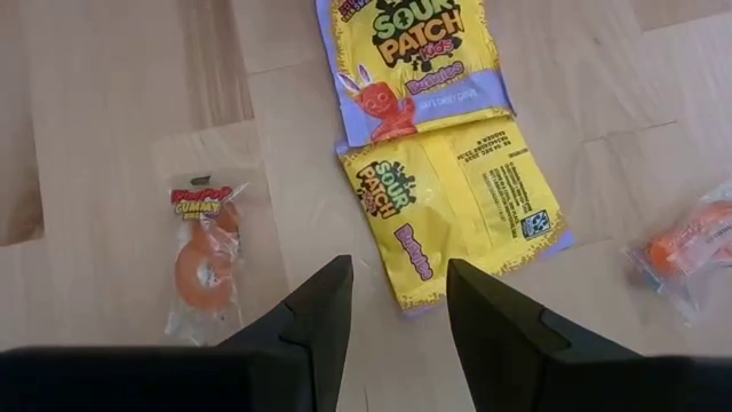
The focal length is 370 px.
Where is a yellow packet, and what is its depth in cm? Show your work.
Pixel: (459, 201)
Edges: (374, 234), (537, 168)
Size in pixels = √((537 − 374)² + (234 − 168)²) = 176 px
Real size ≈ 7.6 cm
Depth = focal length × real size ÷ size in pixels = 370 × 7.6 ÷ 176 = 16.0 cm
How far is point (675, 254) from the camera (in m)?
0.160
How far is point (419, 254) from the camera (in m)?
0.150
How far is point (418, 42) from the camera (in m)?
0.162
